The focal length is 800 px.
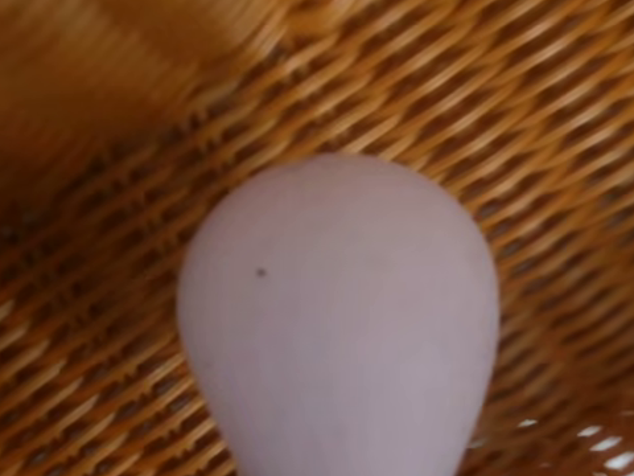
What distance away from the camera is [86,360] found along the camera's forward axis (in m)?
0.169

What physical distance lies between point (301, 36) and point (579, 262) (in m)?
0.077

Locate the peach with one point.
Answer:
[340,352]

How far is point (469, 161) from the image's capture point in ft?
0.560

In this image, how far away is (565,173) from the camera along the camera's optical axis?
17.3 cm

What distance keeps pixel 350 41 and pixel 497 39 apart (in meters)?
0.031

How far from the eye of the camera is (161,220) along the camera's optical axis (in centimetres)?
16.6

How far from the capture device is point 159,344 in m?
0.171

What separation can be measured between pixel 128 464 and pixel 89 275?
43 millimetres

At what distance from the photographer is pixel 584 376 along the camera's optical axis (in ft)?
0.594

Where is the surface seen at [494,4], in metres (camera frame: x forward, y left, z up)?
(0.167, -0.037, 0.048)

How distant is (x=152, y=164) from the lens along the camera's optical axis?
0.537ft

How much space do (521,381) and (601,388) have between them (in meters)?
0.019

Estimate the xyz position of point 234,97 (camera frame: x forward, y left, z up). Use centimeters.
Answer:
(16.2, 1.7, 2.8)

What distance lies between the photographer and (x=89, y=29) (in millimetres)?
119
